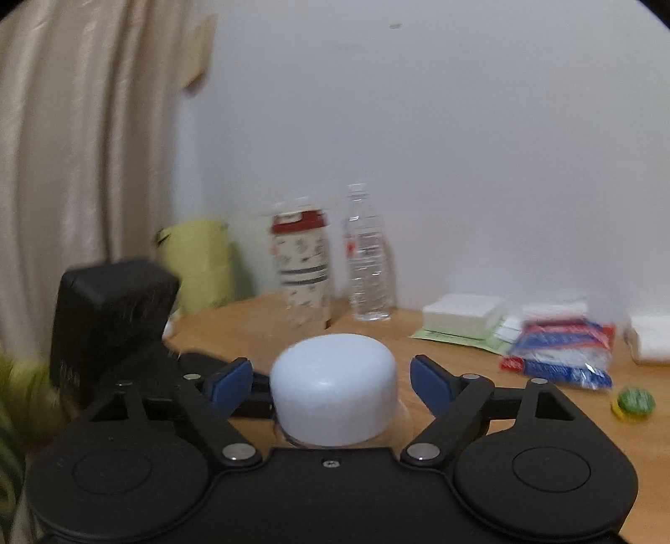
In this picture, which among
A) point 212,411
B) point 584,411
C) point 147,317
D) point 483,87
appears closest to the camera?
point 212,411

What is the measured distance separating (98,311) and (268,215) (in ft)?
2.357

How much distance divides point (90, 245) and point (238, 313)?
67.0 cm

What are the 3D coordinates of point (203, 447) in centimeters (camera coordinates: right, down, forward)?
(-2.9, 3.5, 5.9)

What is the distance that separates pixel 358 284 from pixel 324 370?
0.396 metres

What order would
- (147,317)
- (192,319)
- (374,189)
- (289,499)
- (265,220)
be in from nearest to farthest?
(289,499) → (147,317) → (374,189) → (192,319) → (265,220)

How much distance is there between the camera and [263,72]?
2.187ft

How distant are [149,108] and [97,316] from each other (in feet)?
4.277

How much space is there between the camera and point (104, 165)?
81.1 centimetres

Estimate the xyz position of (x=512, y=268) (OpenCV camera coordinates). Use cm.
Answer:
(25.2, -3.1, 39.1)

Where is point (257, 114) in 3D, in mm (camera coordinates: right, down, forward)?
(-207, -474, 724)

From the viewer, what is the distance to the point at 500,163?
36.1 cm

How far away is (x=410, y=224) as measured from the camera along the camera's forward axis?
49.9cm

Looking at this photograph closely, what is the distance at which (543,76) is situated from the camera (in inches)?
10.54

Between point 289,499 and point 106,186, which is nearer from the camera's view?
point 289,499

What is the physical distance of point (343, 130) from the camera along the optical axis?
0.545 metres

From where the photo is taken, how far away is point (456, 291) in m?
0.468

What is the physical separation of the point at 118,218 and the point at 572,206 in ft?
3.898

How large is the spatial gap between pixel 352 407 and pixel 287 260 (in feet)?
1.213

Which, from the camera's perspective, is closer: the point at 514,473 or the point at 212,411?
the point at 514,473

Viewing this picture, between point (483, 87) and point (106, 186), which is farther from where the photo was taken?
point (106, 186)

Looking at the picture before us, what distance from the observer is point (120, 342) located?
12.7 cm

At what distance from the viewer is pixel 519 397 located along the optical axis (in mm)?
82
